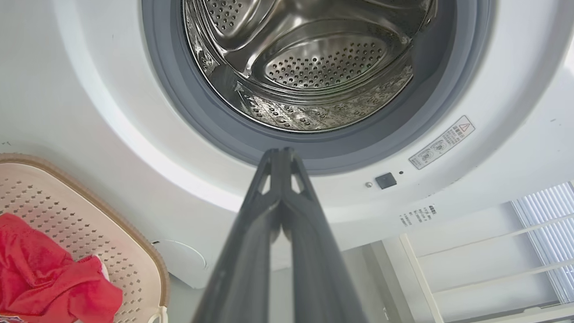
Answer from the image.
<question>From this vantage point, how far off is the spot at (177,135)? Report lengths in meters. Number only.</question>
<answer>0.373</answer>
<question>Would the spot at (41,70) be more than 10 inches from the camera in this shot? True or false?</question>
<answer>true</answer>
